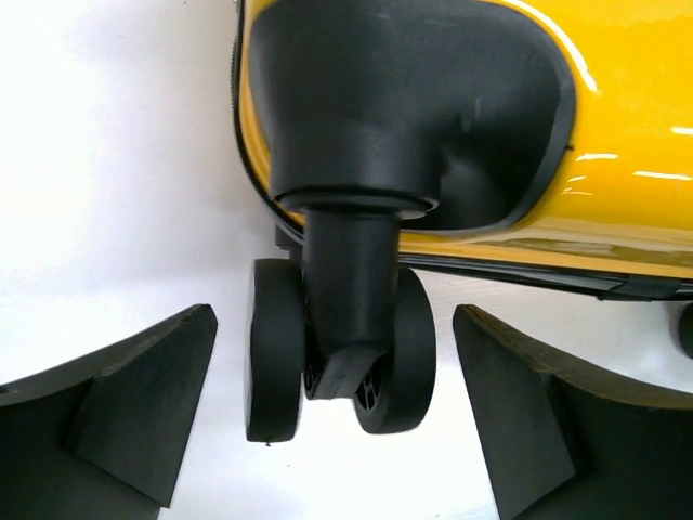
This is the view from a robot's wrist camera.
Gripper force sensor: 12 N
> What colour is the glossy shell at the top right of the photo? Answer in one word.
Yellow
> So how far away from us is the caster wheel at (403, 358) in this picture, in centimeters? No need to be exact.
It's about 12cm away.
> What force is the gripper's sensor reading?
The gripper's force sensor reads 12 N.
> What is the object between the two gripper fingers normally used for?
It lets the thing it is attached to roll along the floor in different directions.
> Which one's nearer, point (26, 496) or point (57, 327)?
That's point (26, 496).
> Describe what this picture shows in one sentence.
A robot's two dark gripper fingers are on either side of a black double caster wheel attached to the corner of a shiny yellow suitcase, against a pale surface.
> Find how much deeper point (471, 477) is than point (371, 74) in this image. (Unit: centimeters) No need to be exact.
Roughly 24cm.
